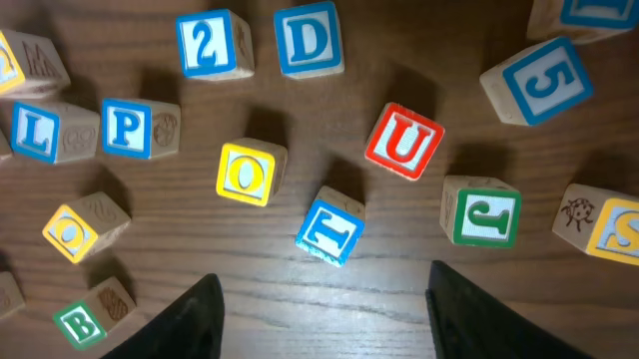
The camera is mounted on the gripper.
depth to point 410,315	21.0 cm
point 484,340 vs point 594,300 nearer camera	point 484,340
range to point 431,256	20.0 cm
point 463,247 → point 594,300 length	8.2 cm
